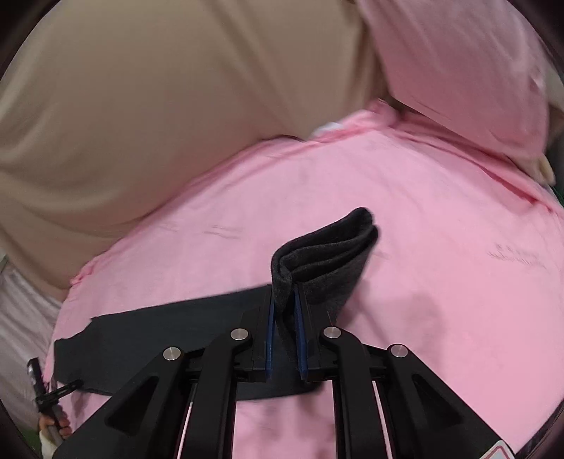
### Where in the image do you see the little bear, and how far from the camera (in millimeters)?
This image doesn't seem to have a little bear in it.

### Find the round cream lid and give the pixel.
I don't see any round cream lid in this image.

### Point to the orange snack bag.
I'd need a view that shows the orange snack bag, and this one doesn't.

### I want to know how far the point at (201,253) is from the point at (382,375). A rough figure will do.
333 mm.

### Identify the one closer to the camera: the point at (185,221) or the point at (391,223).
The point at (391,223).

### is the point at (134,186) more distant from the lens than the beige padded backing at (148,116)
Yes.

